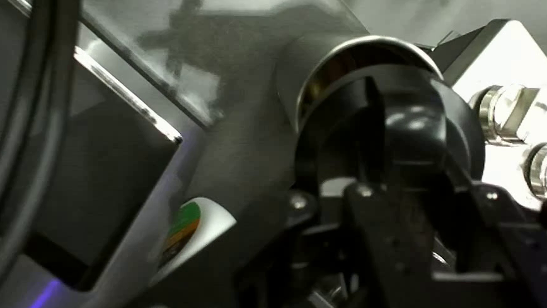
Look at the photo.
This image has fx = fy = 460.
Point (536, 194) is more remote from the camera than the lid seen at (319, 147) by 0.201 m.
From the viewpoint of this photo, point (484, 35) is 0.375 m away.
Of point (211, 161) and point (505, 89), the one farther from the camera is point (211, 161).
